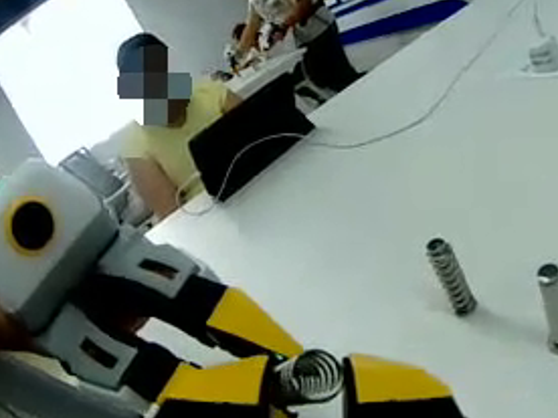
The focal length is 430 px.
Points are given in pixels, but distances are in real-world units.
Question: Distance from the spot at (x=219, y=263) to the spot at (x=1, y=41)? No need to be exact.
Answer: I'd say 4744 mm.

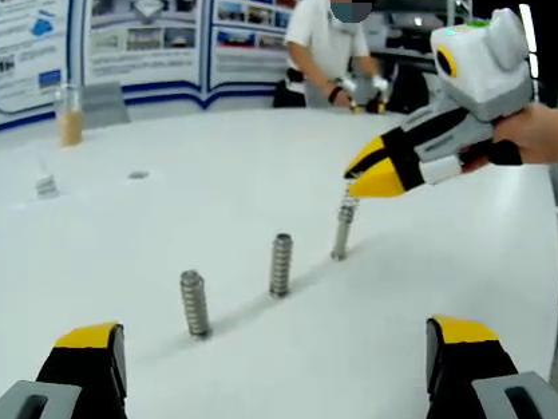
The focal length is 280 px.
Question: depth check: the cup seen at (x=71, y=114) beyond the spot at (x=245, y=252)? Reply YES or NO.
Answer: YES

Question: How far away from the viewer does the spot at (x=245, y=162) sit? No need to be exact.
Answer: The spot at (x=245, y=162) sits about 545 mm away.

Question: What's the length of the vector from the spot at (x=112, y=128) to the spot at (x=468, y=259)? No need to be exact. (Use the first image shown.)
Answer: About 4578 mm.

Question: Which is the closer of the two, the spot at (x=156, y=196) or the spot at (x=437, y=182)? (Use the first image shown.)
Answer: The nearer one is the spot at (x=437, y=182).

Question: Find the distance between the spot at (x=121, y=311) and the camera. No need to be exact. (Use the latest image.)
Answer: About 198 mm.

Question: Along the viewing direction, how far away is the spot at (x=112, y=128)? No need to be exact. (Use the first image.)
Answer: The spot at (x=112, y=128) sits about 4327 mm away.

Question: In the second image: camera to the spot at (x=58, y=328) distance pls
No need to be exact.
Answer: The spot at (x=58, y=328) sits about 164 mm away.

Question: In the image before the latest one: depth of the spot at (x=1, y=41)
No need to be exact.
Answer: 3691 mm, roughly.

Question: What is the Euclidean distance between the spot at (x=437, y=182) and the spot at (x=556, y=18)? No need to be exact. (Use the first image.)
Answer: Around 458 mm.

